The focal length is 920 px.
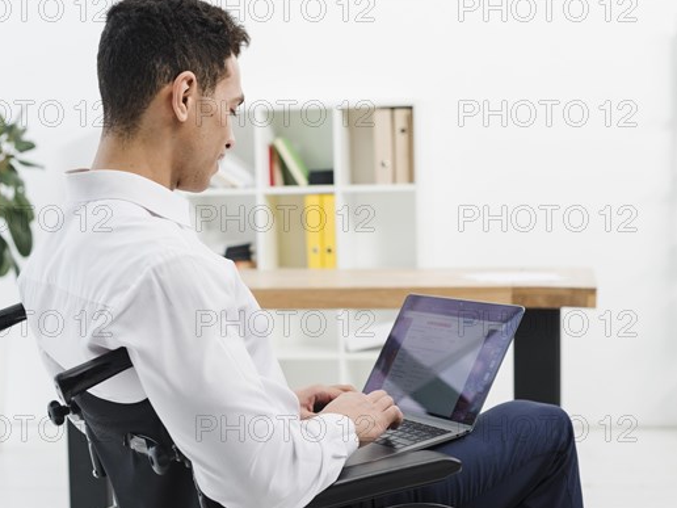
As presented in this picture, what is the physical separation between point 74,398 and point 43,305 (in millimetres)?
179

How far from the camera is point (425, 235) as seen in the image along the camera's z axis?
13.7 ft

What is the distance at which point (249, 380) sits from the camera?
107 cm

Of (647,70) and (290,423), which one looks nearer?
(290,423)

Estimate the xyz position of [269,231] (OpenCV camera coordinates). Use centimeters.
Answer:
(-31, -10, 416)

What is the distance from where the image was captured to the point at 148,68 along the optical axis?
1.25 metres

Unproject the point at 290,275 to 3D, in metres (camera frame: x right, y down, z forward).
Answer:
(-0.13, 0.06, 2.57)

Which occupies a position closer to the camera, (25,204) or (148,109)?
(148,109)

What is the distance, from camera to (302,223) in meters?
4.22

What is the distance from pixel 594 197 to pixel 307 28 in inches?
59.7

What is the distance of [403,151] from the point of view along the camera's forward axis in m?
4.00

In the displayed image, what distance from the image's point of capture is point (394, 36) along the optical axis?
13.8 ft

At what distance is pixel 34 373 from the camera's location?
448 cm

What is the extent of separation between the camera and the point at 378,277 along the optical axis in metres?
2.40

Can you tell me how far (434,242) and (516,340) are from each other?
2116 mm

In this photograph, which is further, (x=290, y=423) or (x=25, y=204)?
(x=25, y=204)

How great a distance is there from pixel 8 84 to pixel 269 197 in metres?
1.41

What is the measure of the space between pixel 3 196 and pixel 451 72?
204 cm

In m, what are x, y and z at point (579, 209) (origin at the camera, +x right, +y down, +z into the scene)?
(1.07, -0.20, 4.14)

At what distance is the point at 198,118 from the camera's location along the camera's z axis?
1.28 metres

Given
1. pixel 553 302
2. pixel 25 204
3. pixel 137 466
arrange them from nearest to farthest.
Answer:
pixel 137 466, pixel 553 302, pixel 25 204

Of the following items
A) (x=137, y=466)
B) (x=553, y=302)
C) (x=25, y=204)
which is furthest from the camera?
(x=25, y=204)

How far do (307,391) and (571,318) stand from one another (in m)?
2.93
